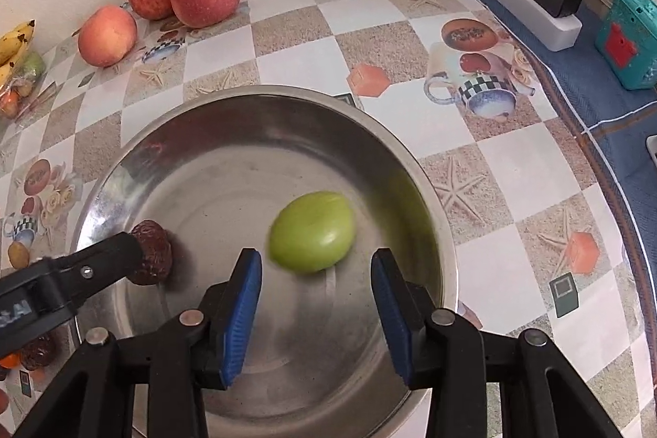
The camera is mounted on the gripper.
If you slide a sheet of paper up over the printed photo from its bottom edge, which of the green fruit located at (312,231) or the power strip gets hidden first?
A) the power strip B) the green fruit
B) the green fruit
Which way does the wrinkled brown date slide in the picture if it's pulled toward the green fruit located at (312,231), left or right?
A) left B) right
B) right
Which side should I shove the wrinkled brown date from, right or left, so it slides out of the frame across the closer side edge?
A) right B) left
A) right
If a person described the power strip as being to the left of the green fruit located at (312,231) here, did they make an error?
A) no B) yes
B) yes
Scanning the photo from its right edge to its left, does the centre come after or before the power strip?
A) before B) after
B) after
